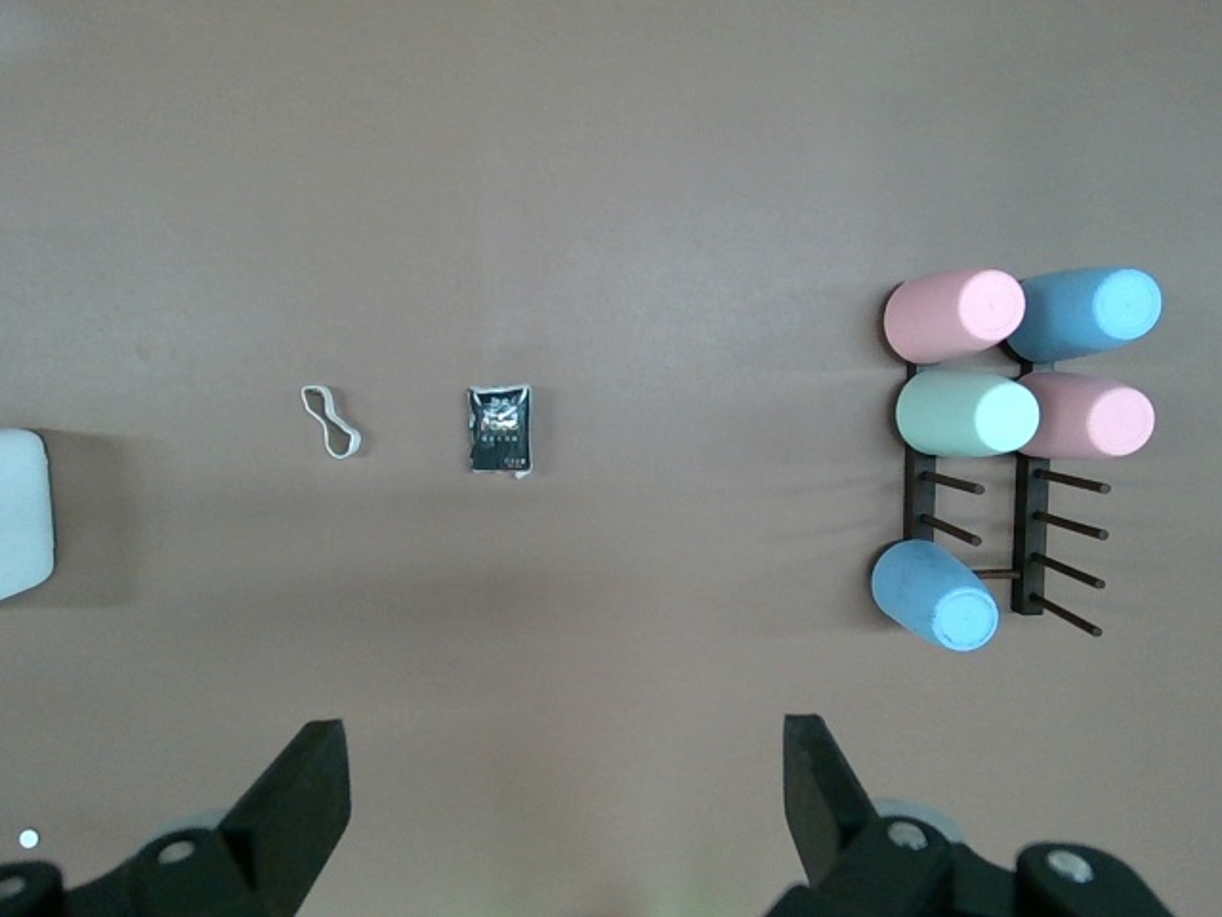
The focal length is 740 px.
The physical width of the black foil packet comes out to 0.052 meters.
The distance from the camera to the black rack is 0.681 meters.
